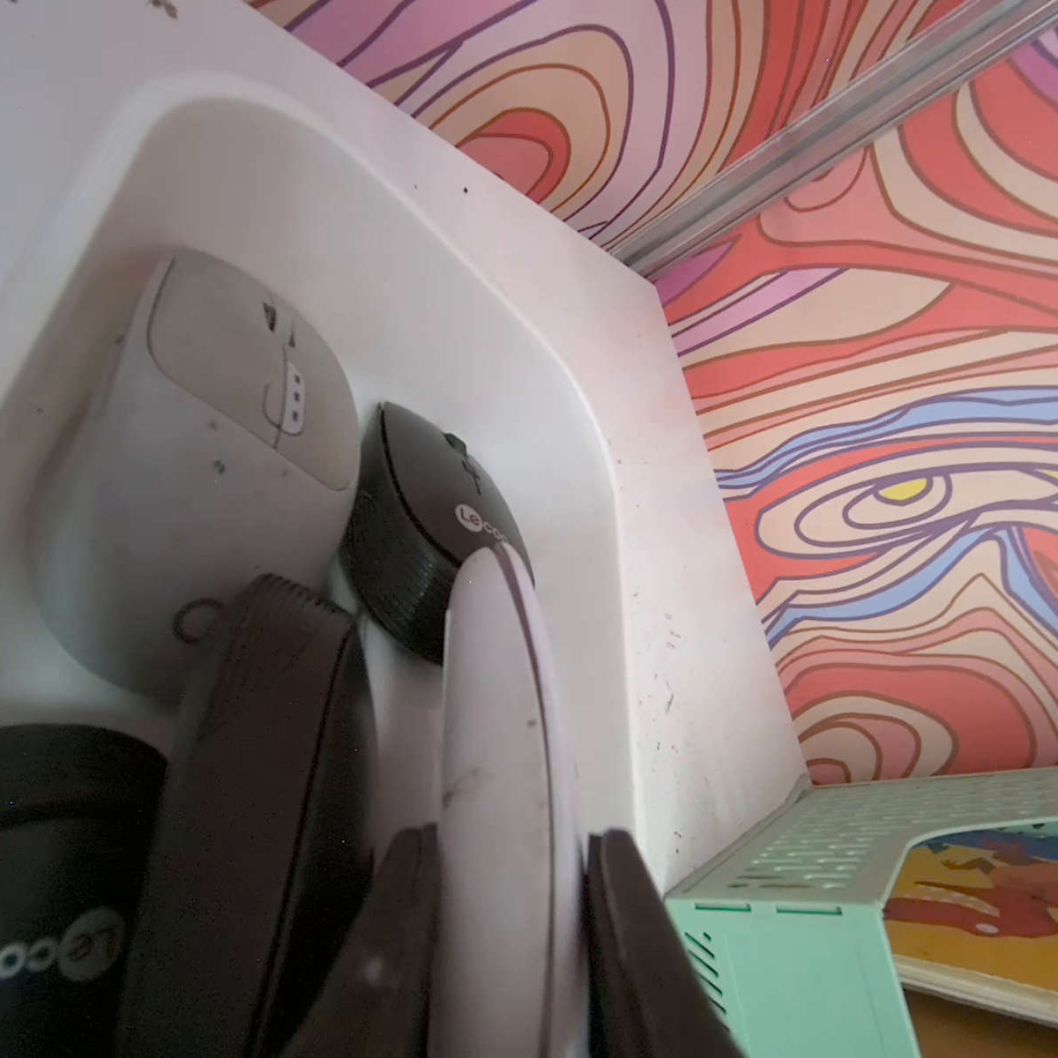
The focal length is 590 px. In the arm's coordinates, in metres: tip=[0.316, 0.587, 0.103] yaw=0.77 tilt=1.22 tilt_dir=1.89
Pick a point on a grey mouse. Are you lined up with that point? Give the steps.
Grey mouse: pixel (219, 440)
Where the gripper would land if it went straight down: (253, 880)
Gap right in the image ≈ -0.051 m
Gap up in the image ≈ 0.069 m
Image right, in the arm's axes = (cos(yaw), sin(yaw)) = (cos(0.77), sin(0.77)) = (0.718, 0.696)
Image up, in the arm's axes = (-sin(yaw), cos(yaw)) = (-0.696, 0.718)
Move = gap right × image right + gap up × image up = -0.051 × (0.718, 0.696) + 0.069 × (-0.696, 0.718) = (-0.085, 0.014) m
New position = tip + move = (0.316, 0.587) + (-0.085, 0.014) = (0.231, 0.601) m
Length of the move = √((-0.085)² + 0.014²) = 0.086 m
Lined up (within 0.02 m)? 0.086 ≥ 0.02, so no
